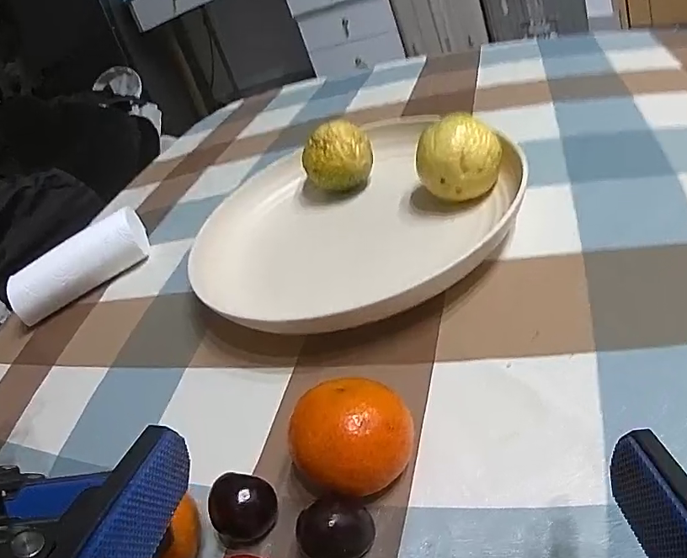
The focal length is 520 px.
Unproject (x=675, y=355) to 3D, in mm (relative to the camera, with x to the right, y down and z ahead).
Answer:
(130, 30, 172)

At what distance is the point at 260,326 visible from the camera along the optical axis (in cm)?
24.6

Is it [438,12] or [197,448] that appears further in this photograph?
[438,12]

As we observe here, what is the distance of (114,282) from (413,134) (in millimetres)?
263

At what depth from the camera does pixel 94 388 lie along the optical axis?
29.0cm

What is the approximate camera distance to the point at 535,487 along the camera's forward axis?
0.157 metres

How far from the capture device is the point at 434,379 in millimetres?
211

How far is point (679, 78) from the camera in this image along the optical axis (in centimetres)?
35.9

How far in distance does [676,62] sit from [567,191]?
10.36 inches

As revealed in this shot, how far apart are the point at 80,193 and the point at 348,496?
28.16 inches

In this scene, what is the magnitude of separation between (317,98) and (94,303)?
0.358 metres

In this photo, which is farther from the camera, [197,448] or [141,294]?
[141,294]

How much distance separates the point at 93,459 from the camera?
241 mm

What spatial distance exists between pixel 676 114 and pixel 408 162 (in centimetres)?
20.9

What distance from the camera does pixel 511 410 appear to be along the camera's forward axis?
0.185m

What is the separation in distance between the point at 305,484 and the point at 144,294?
222 millimetres

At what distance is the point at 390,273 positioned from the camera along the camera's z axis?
272 millimetres

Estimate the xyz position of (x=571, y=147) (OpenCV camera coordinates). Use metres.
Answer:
(0.153, -0.091, 0.320)

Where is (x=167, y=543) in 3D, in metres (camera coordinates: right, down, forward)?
(-0.064, 0.091, 0.157)

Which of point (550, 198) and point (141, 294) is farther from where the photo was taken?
point (141, 294)

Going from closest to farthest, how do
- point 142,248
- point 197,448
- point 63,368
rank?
point 197,448
point 63,368
point 142,248

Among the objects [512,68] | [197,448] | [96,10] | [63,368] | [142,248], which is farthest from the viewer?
[96,10]

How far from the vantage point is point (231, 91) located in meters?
2.577
